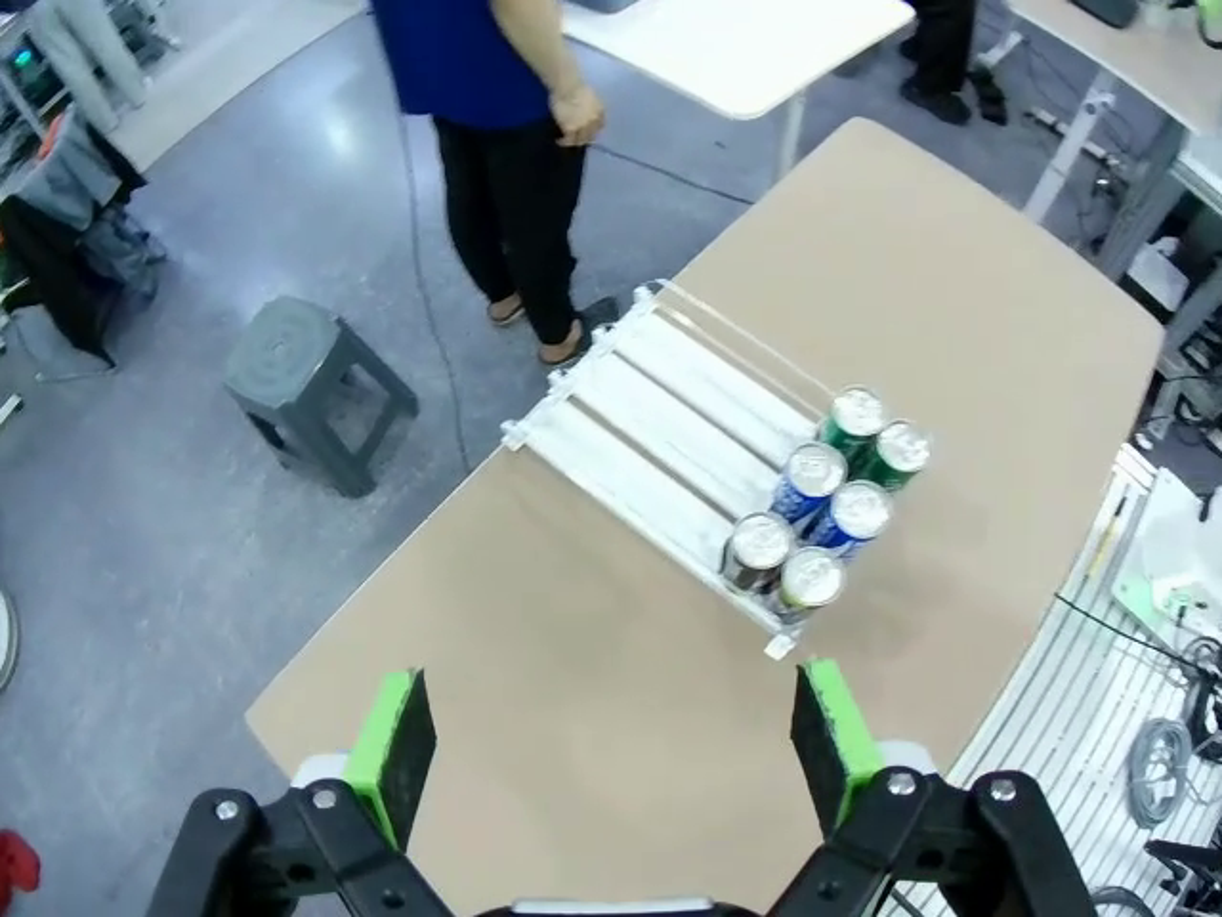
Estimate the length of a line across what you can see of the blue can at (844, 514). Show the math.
True size ~ 4.8 cm
Opposite edges: (830, 500), (870, 540)
Size in the image = sqrt((870 - 830)**2 + (540 - 500)**2) = 57 px
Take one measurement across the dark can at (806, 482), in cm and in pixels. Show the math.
True size ~ 4.8 cm
Opposite edges: (785, 465), (828, 500)
Size in the image = sqrt((828 - 785)**2 + (500 - 465)**2) = 55 px
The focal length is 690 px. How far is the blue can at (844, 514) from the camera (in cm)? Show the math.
Distance from the camera = focal length * true size / size in the image = 690 * 4.8 / 57 = 58.1 cm
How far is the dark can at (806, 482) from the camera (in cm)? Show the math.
Distance from the camera = focal length * true size / size in the image = 690 * 4.8 / 55 = 60.2 cm
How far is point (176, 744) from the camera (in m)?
1.51
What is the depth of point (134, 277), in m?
1.89
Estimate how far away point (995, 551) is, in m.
0.69
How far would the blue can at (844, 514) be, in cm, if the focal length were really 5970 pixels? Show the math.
Distance from the camera = focal length * true size / size in the image = 5970 * 4.8 / 57 = 502.7 cm
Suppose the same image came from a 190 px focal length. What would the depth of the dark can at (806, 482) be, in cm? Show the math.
Distance from the camera = focal length * true size / size in the image = 190 * 4.8 / 55 = 16.6 cm
